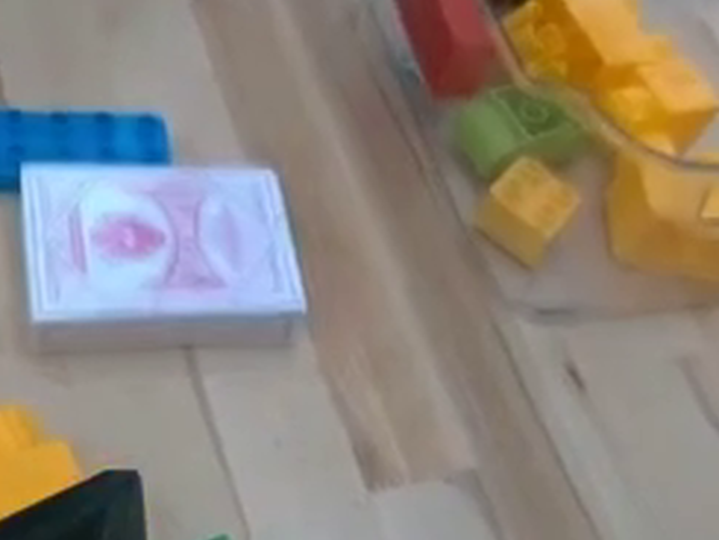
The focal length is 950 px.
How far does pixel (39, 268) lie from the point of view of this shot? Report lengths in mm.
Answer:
317 mm
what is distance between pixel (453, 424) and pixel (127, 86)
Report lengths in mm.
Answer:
192 mm
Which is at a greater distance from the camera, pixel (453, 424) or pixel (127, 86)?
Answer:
pixel (127, 86)
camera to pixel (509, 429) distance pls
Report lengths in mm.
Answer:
355 mm
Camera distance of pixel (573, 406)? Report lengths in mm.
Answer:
370 mm
